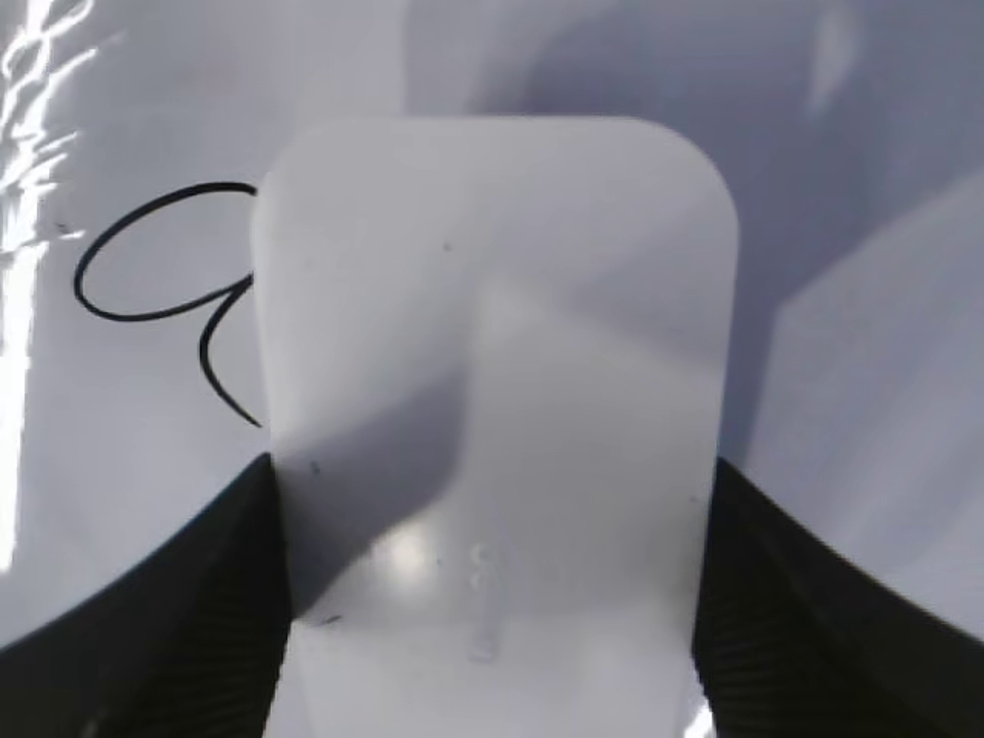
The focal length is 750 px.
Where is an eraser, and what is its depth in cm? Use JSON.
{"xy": [492, 340], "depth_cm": 10.3}
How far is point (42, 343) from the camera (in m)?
0.182
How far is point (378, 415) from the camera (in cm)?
10.6
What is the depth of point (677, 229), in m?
0.098
